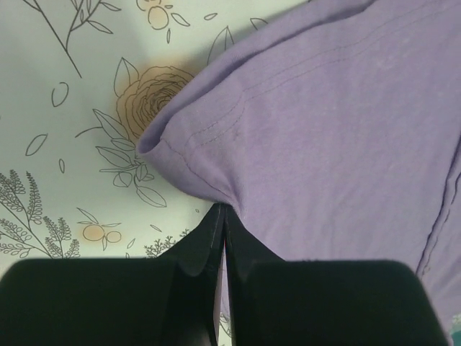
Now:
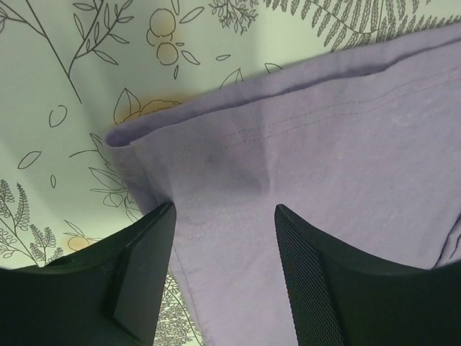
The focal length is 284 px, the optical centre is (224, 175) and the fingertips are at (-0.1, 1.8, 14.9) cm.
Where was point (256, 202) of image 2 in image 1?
[262, 165]
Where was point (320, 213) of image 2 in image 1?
[323, 169]
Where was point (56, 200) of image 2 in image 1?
[67, 186]
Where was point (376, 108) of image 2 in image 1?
[360, 52]
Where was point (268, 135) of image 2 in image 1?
[265, 90]
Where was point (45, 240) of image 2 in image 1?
[60, 232]
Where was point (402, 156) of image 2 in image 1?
[391, 101]
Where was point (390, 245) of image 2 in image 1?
[394, 198]
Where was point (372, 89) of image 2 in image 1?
[355, 32]
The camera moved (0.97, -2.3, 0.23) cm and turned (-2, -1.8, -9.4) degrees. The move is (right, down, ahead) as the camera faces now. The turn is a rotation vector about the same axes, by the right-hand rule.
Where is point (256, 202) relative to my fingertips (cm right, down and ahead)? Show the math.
Same point in image 1: (262, 165)
Lens distortion: small
Without the rotation = (262, 165) rotated by (2, 1.8, 9.4) degrees = (273, 162)
Disparity in y = 162 - 202 = -40 px
Pixels from centre = 162 - 175 = -13 px
Depth = (focal length * move down - pixels from centre * move ahead) / disparity = (284 * (-2.3) - (-13) * 0.23) / (-40) = (-653.2 - (-2.99)) / (-40) = -650.21 / (-40) = 16.3 cm
Right of the camera = (x - centre x) * depth / focal length = (256 - 224) * 16.3 / 284 = 1.8 cm
Down from the camera = (y - centre y) * depth / focal length = (202 - 175) * 16.3 / 284 = 1.5 cm
Offset = (right, down, depth) - fingertips = (1.8, 1.5, 16.3) - (-0.1, 1.8, 14.9) = (1.9, -0.3, 1.4) cm
Between the fingers? maybe
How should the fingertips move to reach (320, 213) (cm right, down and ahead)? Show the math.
Same point in image 1: (323, 169)
Lens distortion: small
Without the rotation = (323, 169) rotated by (2, 1.8, 9.4) degrees = (334, 176)
Disparity in y = 176 - 213 = -37 px
Pixels from centre = 176 - 175 = 1 px
Depth = (focal length * move down - pixels from centre * move ahead) / disparity = (284 * (-2.3) - 1 * 0.23) / (-37) = (-653.2 - 0.23) / (-37) = -653.43 / (-37) = 17.7 cm
Right of the camera = (x - centre x) * depth / focal length = (320 - 224) * 17.7 / 284 = 6.0 cm
Down from the camera = (y - centre y) * depth / focal length = (213 - 175) * 17.7 / 284 = 2.4 cm
Offset = (right, down, depth) - fingertips = (6.0, 2.4, 17.7) - (-0.1, 1.8, 14.9) = (6.1, 0.6, 2.8) cm
Between the fingers? no
